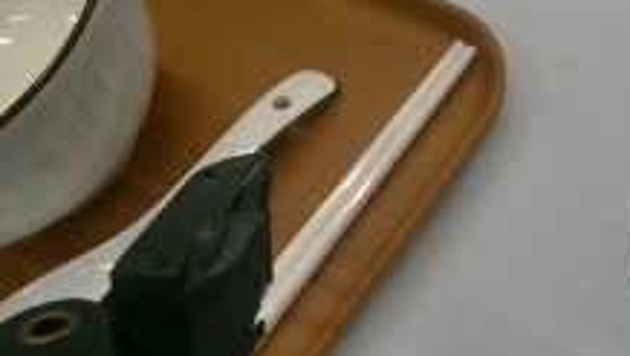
depth from camera for the white chopsticks located at <371, 175>
Roughly is fine. Use a full sentence. -> Along the camera's viewing axis, the white chopsticks located at <371, 175> are 19cm out.
How far would I have to move to get from the spot at pixel <469, 105> to the white chopsticks located at <371, 175> in a straight line? Roughly is fine. Use a full sentence. -> Measured point to point, the spot at pixel <469, 105> and the white chopsticks located at <371, 175> are 4cm apart.
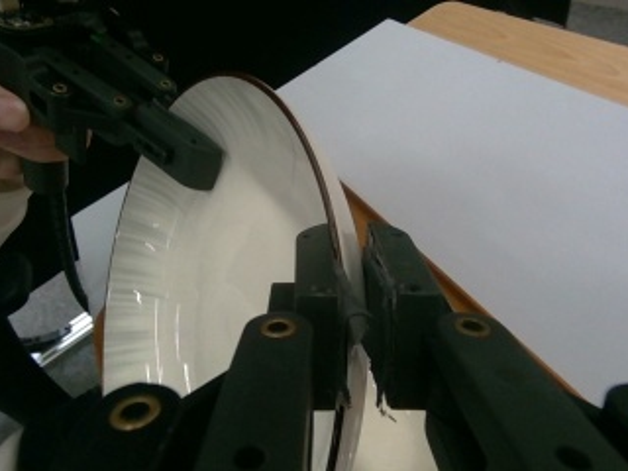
depth from camera for the plate located at <212, 244>
Roughly is fine. Use a full sentence. -> Along the camera's viewing axis, the plate located at <212, 244> is 20cm out.
How far would I have to move to get from the plate located at <212, 244> to the spot at pixel <340, 30> in a straight line? Roughly is fine. Use a full sentence. -> Measured point to point, the plate located at <212, 244> and the spot at pixel <340, 30> are 98cm apart.
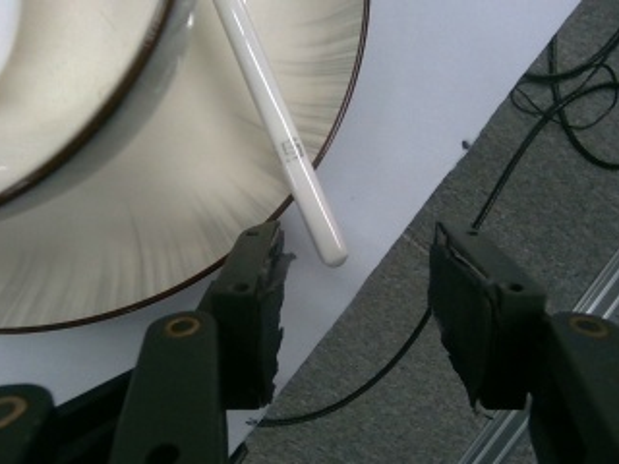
depth from camera for the white chopstick located at <277, 132>
Roughly is fine. Use a full sentence. -> Along the camera's viewing axis, the white chopstick located at <277, 132> is 11cm out.
How far would I have to move to get from the spot at pixel <231, 60> to the spot at pixel <453, 145> in a straight line? Roughly is fine. Use a full sentence. -> Measured point to point, the spot at pixel <231, 60> and the spot at pixel <453, 145> are 8cm apart.
